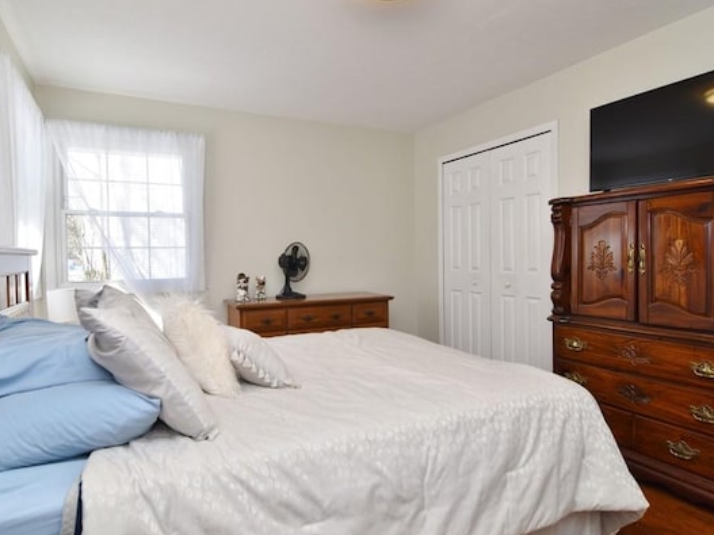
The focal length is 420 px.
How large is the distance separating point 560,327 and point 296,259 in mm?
2269

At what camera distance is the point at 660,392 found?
88.8 inches

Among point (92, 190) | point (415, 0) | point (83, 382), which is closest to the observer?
point (83, 382)

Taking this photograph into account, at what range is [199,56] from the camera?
8.91 feet

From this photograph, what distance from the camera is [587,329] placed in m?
2.58

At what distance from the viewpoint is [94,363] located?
1213 mm

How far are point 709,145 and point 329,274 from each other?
295cm

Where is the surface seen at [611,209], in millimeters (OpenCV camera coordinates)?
(1428, -329, 2488)

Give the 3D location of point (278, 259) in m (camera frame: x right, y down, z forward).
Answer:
(-0.75, -0.08, 3.99)

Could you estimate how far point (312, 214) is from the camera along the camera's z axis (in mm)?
4191

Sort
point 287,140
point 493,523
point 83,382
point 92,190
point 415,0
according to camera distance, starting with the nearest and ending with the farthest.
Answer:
point 83,382 → point 493,523 → point 415,0 → point 92,190 → point 287,140

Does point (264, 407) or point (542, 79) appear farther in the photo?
point (542, 79)

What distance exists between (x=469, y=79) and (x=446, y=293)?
1986mm

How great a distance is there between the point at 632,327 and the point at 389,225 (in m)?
2.62

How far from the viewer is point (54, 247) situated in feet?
10.3

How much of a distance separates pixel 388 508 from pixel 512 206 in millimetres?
2891

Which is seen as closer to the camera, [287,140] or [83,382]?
[83,382]

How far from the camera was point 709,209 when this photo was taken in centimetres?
210

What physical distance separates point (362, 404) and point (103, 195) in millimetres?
2886

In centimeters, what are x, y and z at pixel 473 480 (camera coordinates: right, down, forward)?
(36, 66, 135)

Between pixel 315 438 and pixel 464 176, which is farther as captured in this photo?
pixel 464 176

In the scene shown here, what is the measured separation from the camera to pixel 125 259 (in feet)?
10.9

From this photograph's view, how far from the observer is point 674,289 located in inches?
87.9
